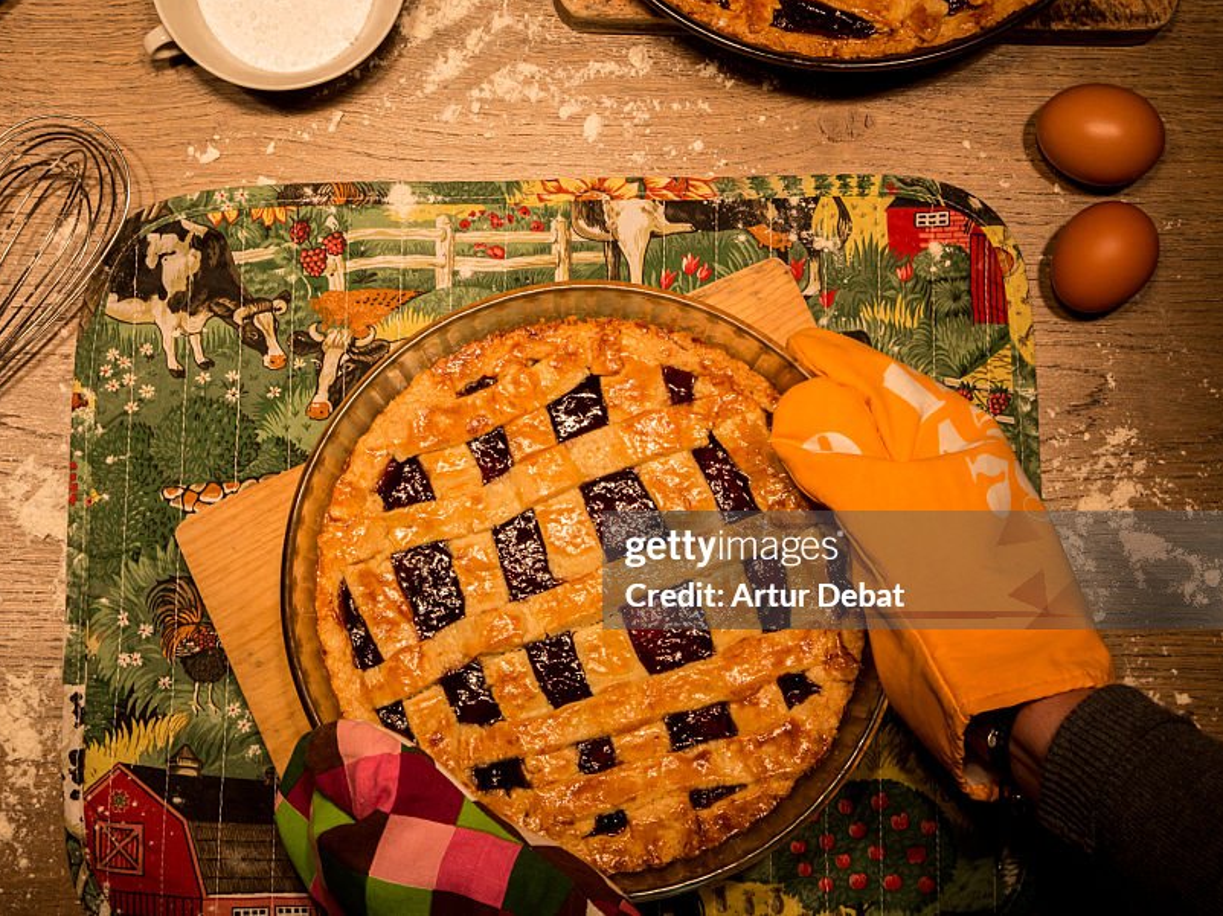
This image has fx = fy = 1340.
The golden pie crust at (526, 592) and the metal pie pan at (484, 328): distance (cm)? 11
Are the camera and the metal pie pan at (484, 328) separated by more than 100 cm? no
From the camera, how far is pixel (37, 93) (cm)? 64
What distance separates the brown egg at (1100, 134) from the yellow oven mitt at (935, 557) (cm)? 21
How far away from the viewer does pixel (330, 38) sit (cm)? 62
Of pixel (348, 134) and the golden pie crust at (526, 592), which one is farther from the camera? pixel (348, 134)
What depth would a depth sensor at the camera report for the yellow oven mitt at (935, 557) (cm)? 54
